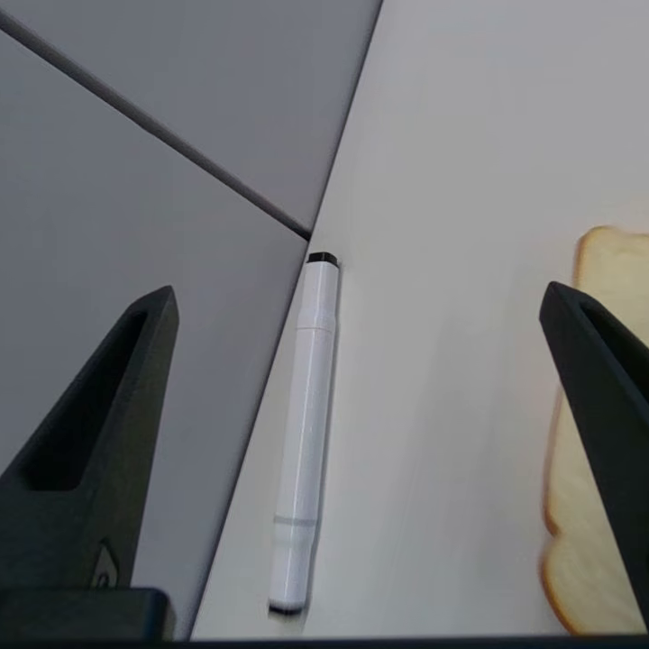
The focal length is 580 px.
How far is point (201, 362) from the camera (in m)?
0.258
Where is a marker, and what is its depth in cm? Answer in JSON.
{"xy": [298, 497], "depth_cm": 25.5}
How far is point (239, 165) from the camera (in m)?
0.254
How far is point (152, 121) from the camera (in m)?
0.217
